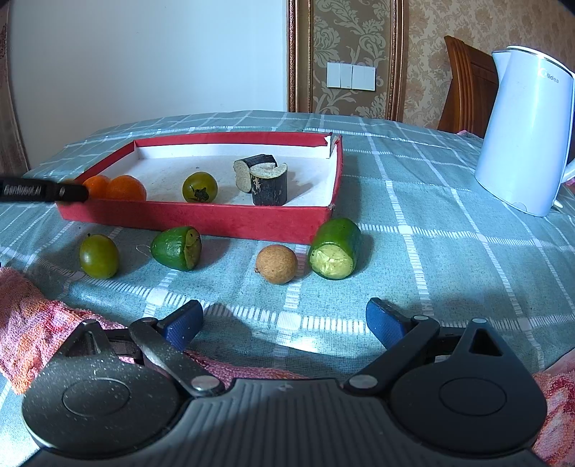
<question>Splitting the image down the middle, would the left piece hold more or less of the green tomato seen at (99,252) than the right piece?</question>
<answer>More.</answer>
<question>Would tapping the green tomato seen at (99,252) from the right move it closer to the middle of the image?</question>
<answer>No.</answer>
